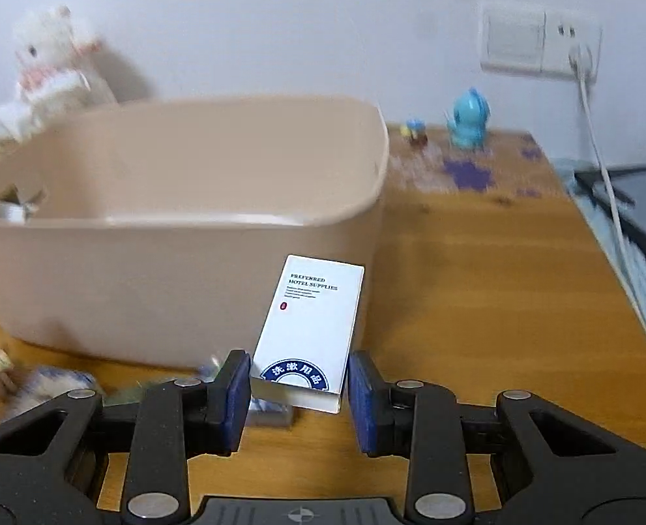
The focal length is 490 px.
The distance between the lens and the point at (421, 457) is 7.1 centimetres.
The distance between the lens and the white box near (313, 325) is 15.2 centimetres.
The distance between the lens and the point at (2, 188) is 33.0 centimetres.
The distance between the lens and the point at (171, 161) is 41.9 centimetres.
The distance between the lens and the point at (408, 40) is 58.4 centimetres.
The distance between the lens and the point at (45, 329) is 29.0 centimetres.
